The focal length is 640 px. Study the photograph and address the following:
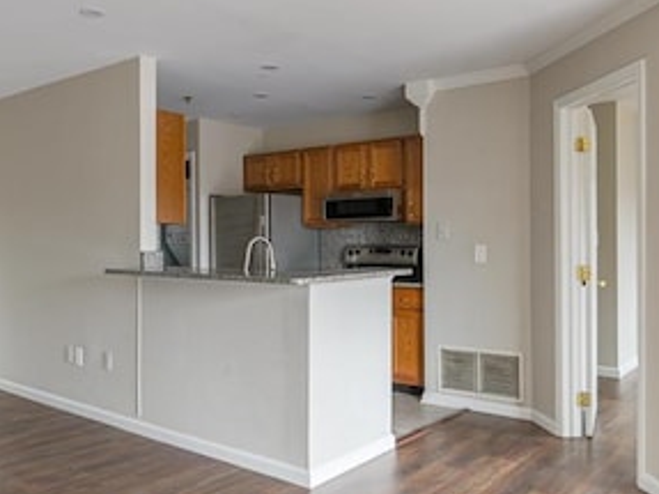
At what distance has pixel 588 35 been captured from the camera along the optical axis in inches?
149

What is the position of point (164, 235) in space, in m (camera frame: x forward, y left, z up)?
(5.89, 1.56, 0.11)

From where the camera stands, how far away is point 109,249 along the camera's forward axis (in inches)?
172

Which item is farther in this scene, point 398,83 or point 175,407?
point 398,83

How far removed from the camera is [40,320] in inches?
196

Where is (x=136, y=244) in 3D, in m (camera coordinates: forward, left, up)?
(4.18, 1.29, 0.02)

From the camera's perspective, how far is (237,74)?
470 centimetres

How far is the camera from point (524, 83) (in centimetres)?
463

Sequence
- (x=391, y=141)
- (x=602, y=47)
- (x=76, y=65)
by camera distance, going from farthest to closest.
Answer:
(x=391, y=141), (x=76, y=65), (x=602, y=47)

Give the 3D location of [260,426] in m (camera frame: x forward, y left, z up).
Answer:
(3.57, 0.40, -1.00)

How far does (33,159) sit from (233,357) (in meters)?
2.63

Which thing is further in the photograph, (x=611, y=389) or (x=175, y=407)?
(x=611, y=389)

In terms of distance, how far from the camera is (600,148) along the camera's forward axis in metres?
6.03

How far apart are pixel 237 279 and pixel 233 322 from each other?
0.29m

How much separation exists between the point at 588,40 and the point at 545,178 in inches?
36.3

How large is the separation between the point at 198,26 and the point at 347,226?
2.99 metres

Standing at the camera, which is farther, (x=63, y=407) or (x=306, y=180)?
(x=306, y=180)

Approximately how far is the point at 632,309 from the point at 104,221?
497cm

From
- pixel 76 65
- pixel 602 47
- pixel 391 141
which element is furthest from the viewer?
pixel 391 141

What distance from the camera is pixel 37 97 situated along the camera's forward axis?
16.4ft

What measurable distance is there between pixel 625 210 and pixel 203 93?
4004 mm

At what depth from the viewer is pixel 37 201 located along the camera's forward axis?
4972 mm

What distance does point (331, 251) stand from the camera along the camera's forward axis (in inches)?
261
